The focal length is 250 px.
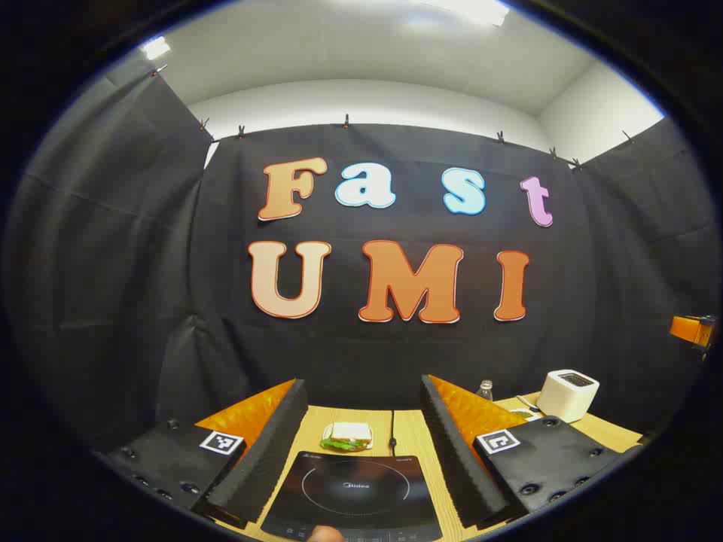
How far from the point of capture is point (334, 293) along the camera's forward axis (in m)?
0.756

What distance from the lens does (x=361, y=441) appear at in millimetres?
452

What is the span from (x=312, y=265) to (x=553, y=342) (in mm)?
1070

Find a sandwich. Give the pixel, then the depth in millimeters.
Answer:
(347, 436), 460 millimeters

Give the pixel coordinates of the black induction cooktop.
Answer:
(355,492)

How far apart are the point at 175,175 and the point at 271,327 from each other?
82.1 centimetres

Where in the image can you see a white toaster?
(568, 394)

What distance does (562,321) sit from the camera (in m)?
0.760

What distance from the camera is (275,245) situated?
0.776 m

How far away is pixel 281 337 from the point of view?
74.2cm

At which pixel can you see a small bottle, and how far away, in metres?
[485, 389], 0.507 metres

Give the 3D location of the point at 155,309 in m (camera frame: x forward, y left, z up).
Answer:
(0.598, 0.718, -0.148)

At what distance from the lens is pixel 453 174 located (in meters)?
0.822

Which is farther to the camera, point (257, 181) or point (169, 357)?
point (257, 181)

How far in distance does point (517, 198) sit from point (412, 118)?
75.1 cm

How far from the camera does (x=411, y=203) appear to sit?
79.6cm

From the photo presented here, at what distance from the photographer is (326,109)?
102.0 cm

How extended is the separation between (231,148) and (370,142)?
634 mm

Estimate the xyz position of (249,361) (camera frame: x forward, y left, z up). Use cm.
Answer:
(73.7, 39.9, -36.7)
